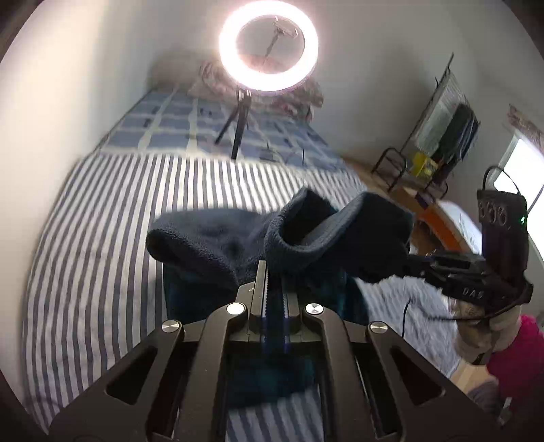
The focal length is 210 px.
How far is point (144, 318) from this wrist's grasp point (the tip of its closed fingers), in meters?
0.231

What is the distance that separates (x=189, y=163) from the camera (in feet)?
1.670

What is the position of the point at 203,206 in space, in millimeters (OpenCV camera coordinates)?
(-147, -21, 415)

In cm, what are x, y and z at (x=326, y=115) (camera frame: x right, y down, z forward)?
(47.5, -91.6, 168.2)

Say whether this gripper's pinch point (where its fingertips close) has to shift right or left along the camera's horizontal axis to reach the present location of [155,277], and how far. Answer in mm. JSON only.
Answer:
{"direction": "left", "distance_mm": 181}

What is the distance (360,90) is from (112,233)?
2028 millimetres

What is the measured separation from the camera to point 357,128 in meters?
1.845

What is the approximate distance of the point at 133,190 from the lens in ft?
1.232

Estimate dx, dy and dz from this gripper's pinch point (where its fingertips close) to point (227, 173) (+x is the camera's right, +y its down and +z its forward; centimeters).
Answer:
(-12.2, -14.8, 39.9)

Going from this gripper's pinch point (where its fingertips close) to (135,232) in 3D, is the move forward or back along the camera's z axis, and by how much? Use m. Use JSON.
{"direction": "forward", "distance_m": 0.182}

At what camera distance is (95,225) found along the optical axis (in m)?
0.282

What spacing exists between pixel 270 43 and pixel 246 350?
22.78 inches

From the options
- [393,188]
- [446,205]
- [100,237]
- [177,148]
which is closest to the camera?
[100,237]

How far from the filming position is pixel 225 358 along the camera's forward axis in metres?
0.051

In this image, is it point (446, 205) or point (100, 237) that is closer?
point (100, 237)

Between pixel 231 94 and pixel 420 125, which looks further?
pixel 420 125

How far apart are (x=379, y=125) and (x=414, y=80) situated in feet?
2.319

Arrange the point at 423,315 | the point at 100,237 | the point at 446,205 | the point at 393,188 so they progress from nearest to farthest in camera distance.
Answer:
the point at 100,237, the point at 423,315, the point at 446,205, the point at 393,188

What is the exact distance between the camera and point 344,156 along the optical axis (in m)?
2.086

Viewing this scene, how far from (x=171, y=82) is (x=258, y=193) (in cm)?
117.2

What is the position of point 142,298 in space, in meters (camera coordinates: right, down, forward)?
(-0.192, 0.119, 0.243)

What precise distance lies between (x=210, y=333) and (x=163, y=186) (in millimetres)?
435

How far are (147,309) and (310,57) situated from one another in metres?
0.656

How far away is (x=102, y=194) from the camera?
33.3cm

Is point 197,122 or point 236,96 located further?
point 236,96

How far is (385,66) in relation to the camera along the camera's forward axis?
134.8 cm

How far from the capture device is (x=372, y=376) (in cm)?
4.7
